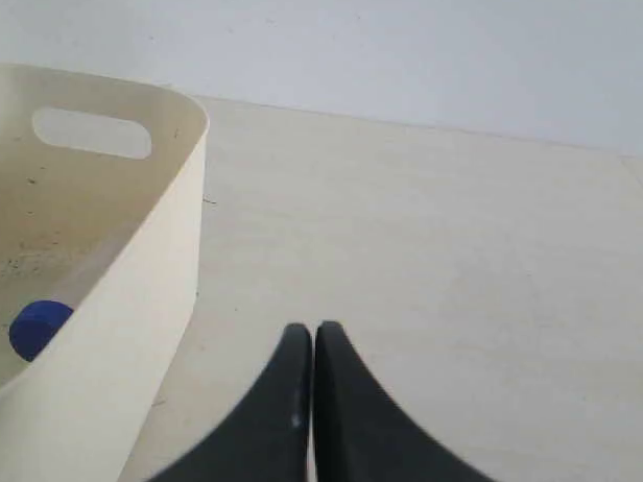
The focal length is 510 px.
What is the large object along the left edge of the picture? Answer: It is an open cream-coloured box or bin with a cut-out handle.
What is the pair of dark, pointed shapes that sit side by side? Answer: They look like the fingers of the gripper.
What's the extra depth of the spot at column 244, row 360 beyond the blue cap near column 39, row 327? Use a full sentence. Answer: The front-to-back separation from the blue cap near column 39, row 327 back to the spot at column 244, row 360 is 0.076 metres.
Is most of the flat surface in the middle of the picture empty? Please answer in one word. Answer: Yes
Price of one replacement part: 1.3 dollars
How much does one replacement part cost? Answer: One replacement part costs 1.3 dollars.
